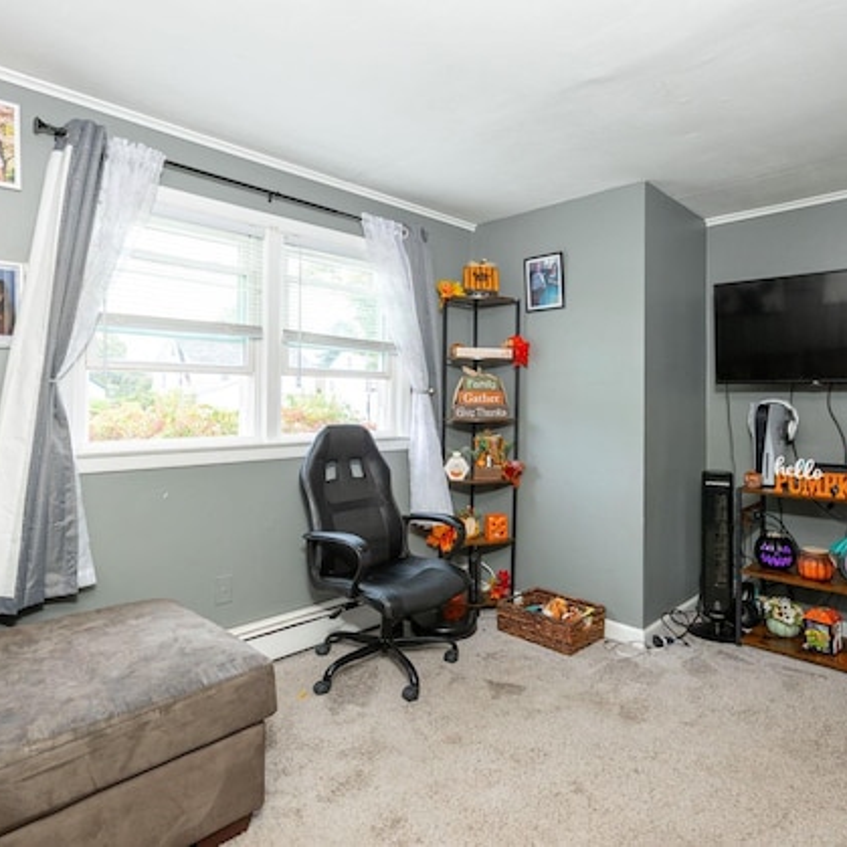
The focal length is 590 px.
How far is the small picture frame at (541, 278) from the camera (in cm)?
345.1
